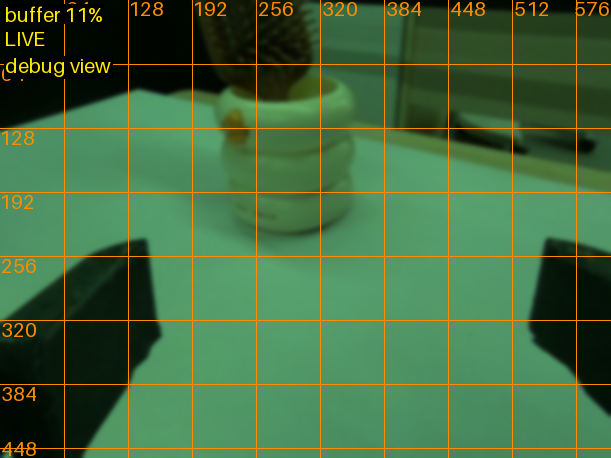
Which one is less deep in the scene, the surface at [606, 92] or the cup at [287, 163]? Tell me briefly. I'd say the cup at [287, 163].
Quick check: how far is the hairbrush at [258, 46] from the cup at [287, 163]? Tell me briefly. It's about 8.8 cm.
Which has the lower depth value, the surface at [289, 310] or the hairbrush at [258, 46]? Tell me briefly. The surface at [289, 310] is closest.
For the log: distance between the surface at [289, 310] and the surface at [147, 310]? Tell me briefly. That's roughly 17.0 cm.
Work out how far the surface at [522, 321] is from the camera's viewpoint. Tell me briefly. The surface at [522, 321] sits about 23.8 cm away.
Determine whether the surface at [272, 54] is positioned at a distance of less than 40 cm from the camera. yes
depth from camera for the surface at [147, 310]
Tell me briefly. Maybe 8.6 cm.
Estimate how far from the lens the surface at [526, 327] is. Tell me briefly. Depth: 23.4 cm.
